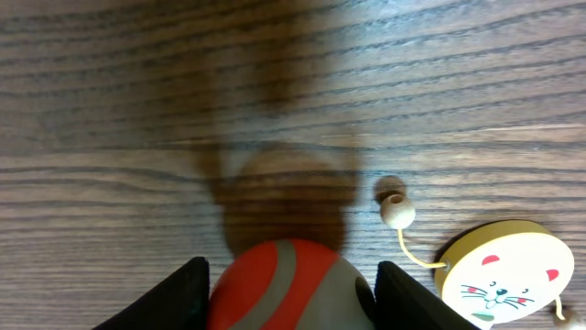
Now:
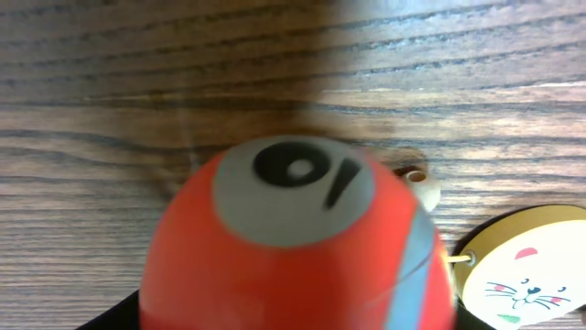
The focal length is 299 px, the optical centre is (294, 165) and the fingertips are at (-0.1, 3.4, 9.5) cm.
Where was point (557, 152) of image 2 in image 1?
[507, 178]
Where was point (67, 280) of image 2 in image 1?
[112, 287]
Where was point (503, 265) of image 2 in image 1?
[472, 270]
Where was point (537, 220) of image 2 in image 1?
[497, 232]
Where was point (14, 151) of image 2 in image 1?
[86, 182]
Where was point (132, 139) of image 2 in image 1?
[175, 172]
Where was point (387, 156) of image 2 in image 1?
[374, 183]
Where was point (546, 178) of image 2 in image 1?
[501, 198]
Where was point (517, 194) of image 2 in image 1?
[480, 212]
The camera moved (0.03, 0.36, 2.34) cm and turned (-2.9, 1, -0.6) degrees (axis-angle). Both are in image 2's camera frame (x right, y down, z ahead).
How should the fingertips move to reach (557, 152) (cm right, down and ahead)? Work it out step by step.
Match in image 1: (507, 178)
Lens distortion: small
Without the rotation = (507, 178) rotated by (2.9, -1, 0.6) degrees = (499, 165)
Parallax in x = 499 - 557 = -58 px
Pixels from centre = 499 - 294 = 205 px
Depth = (focal length * move right - pixels from centre * move ahead) / parallax = (299 * 0.03 - 205 * 2.34) / (-58) = (8.97 - 479.7) / (-58) = -470.73 / (-58) = 8.1 cm
Right of the camera: about 7.3 cm
Down from the camera: about -0.4 cm
Offset = (right, down, depth) - fingertips = (7.3, -0.4, 8.1) - (-0.1, 3.4, 9.5) = (7.4, -3.8, -1.4) cm
If I closed now, would that point be between the fingertips? no
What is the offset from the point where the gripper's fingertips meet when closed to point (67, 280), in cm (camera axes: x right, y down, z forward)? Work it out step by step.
Match in image 1: (112, 287)
Lens distortion: small
Without the rotation = (112, 287) rotated by (2.9, -1, 0.6) degrees = (107, 269)
Parallax in x = 107 - 67 = 40 px
Pixels from centre = 107 - 294 = -187 px
Depth = (focal length * move right - pixels from centre * move ahead) / parallax = (299 * 0.03 - (-187) * 2.34) / 40 = (8.97 - (-437.58)) / 40 = 446.55 / 40 = 11.2 cm
Right of the camera = (x - centre x) * depth / focal length = (67 - 294) * 11.2 / 299 = -8.5 cm
Down from the camera = (y - centre y) * depth / focal length = (280 - 165) * 11.2 / 299 = 4.3 cm
Offset = (right, down, depth) - fingertips = (-8.5, 4.3, 11.2) - (-0.1, 3.4, 9.5) = (-8.4, 0.9, 1.7) cm
If I closed now, would that point be between the fingertips? no
